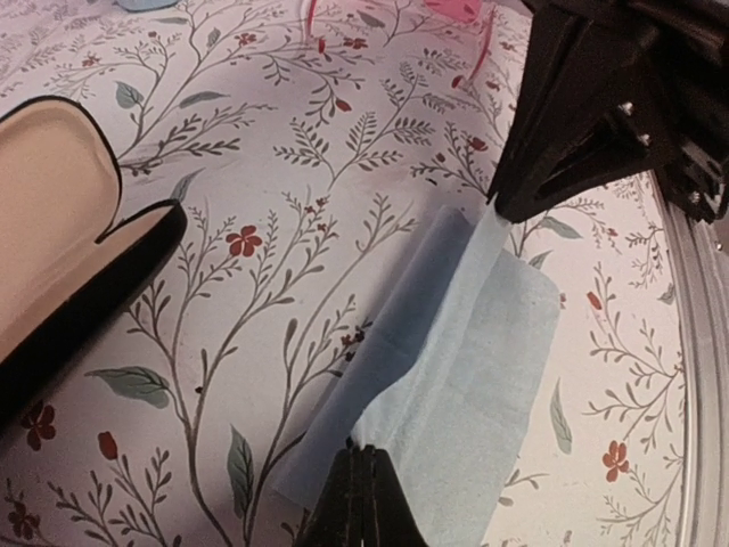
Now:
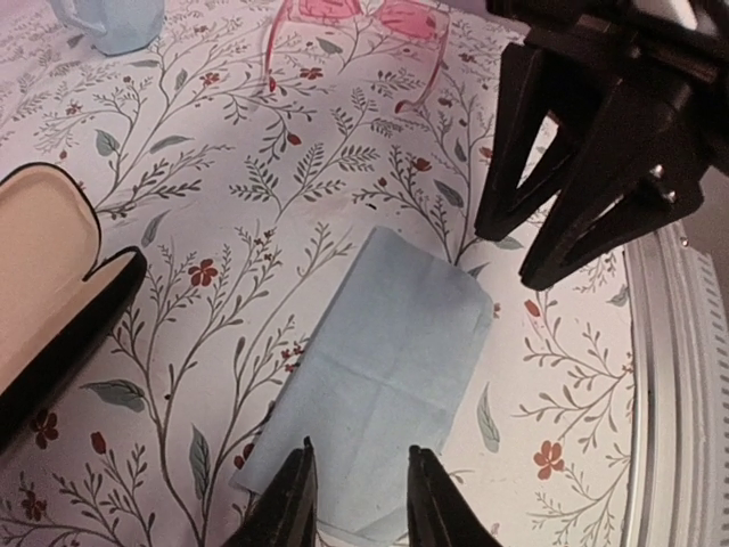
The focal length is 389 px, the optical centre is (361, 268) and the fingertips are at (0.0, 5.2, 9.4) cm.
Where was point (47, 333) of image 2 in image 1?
[48, 303]
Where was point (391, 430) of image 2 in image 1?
[467, 431]
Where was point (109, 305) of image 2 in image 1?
[140, 266]
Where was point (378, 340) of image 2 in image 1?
[448, 330]
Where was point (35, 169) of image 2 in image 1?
[48, 104]
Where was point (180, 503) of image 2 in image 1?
[215, 523]
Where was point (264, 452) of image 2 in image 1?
[321, 459]
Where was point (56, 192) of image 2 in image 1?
[70, 134]
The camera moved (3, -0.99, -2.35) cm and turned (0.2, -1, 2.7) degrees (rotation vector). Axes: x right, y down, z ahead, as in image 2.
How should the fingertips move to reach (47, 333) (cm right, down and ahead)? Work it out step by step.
Same point in image 1: (48, 303)
Lens distortion: too large to triangulate
Depth ≈ 12.9 cm
Right of the camera ≈ -13.6 cm
Down from the camera ≈ 2.8 cm
From the fingertips = (right, down, depth) - fingertips = (-13.6, 2.8, 12.9) - (0.0, 5.2, 9.4) = (-13.6, -2.4, 3.5) cm
Between the fingers? no
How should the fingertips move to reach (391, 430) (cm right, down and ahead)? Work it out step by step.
Same point in image 1: (467, 431)
Lens distortion: noticeable, but triangulation still works here
Corrected for the turn = (467, 431) rotated by (-0.2, 1, -2.7) degrees = (482, 428)
Disparity in x = 482 - 391 = 91 px
Pixels from centre = 482 - 361 = 121 px
Depth = (focal length × move right - pixels from centre × move ahead) / disparity = (389 × 3 - 121 × (-2.35)) / 91 = (1167 - (-284.35)) / 91 = 1451.35 / 91 = 15.9 cm
Right of the camera ≈ 1.3 cm
Down from the camera ≈ 7.0 cm
From the fingertips = (right, down, depth) - fingertips = (1.3, 7.0, 15.9) - (0.0, 5.2, 9.4) = (1.3, 1.8, 6.5) cm
Between the fingers? no
